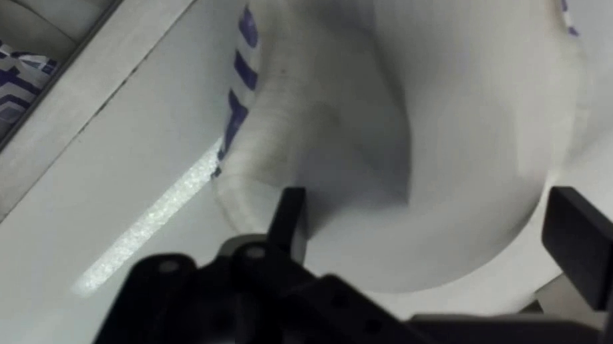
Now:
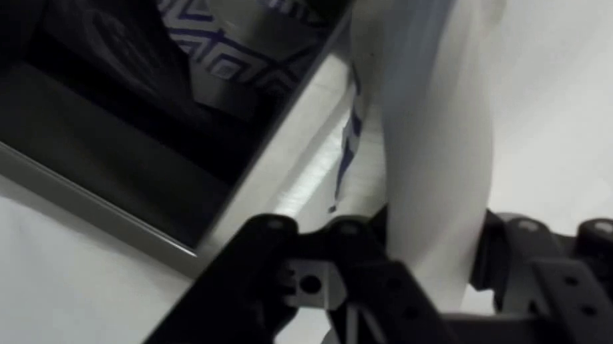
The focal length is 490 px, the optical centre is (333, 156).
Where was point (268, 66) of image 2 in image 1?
hidden
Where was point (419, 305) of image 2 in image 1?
on the gripper
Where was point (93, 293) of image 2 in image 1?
out of view
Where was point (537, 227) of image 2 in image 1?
on the gripper
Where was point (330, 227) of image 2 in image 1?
on the gripper
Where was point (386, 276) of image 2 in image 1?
on the gripper
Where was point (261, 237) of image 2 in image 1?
on the gripper
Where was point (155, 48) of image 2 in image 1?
out of view
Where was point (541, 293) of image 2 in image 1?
on the gripper
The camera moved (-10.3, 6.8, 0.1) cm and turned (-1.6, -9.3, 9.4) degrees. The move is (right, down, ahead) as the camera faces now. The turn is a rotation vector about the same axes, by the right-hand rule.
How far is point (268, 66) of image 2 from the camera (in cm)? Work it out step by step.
Match in image 1: hidden, so can't triangulate
Depth by eye ≈ 44.8 cm
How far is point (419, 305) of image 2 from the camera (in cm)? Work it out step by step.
Match in image 1: it moves with the camera, so can't triangulate
Depth by eye ≈ 9.0 cm
